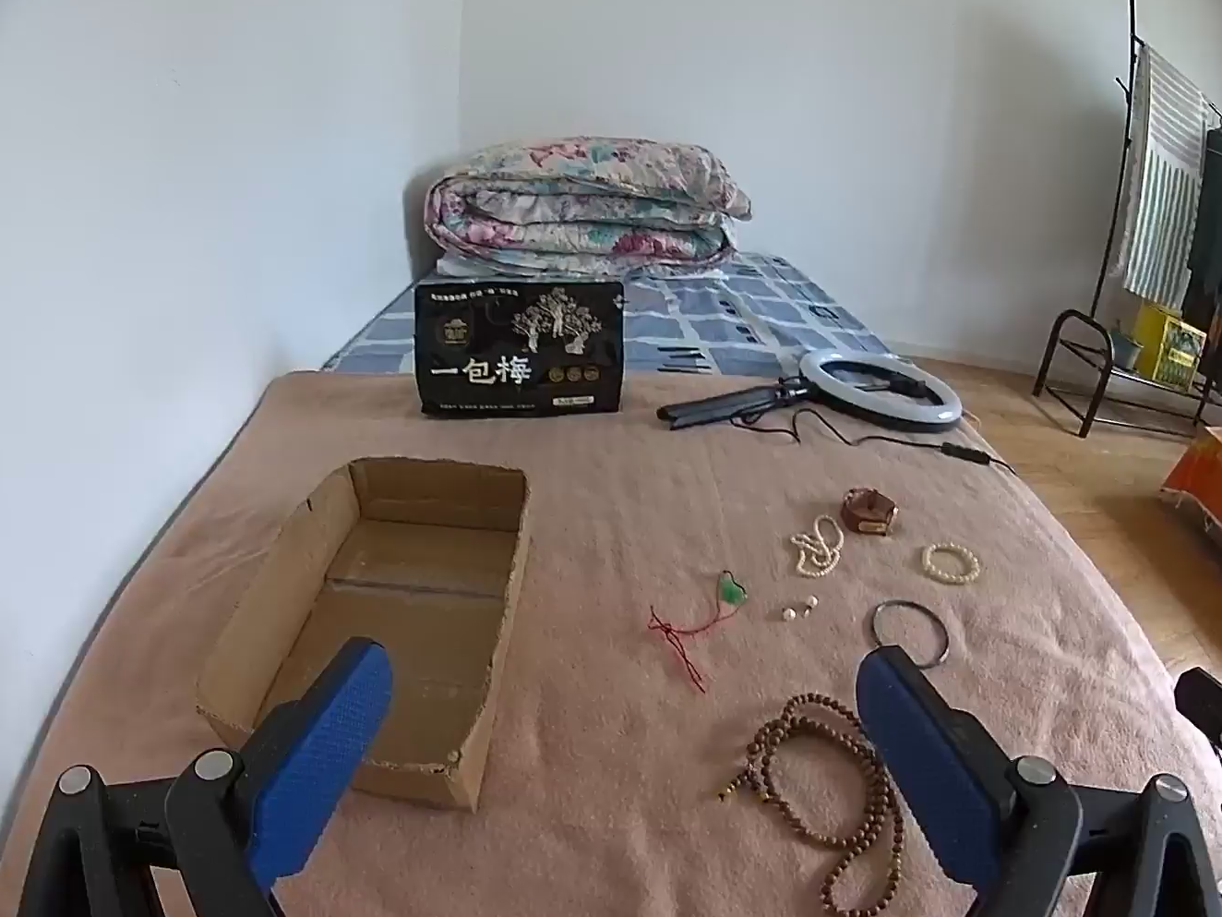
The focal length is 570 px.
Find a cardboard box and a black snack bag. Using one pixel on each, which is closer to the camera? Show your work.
Cardboard box: at (403, 554), depth ≈ 43.4 cm
Black snack bag: at (506, 345), depth ≈ 60.9 cm
Compare the depths: 43.4 < 60.9
Closer to the camera: cardboard box
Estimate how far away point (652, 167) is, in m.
1.106
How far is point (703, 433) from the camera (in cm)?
63.6
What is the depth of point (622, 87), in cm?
138.2
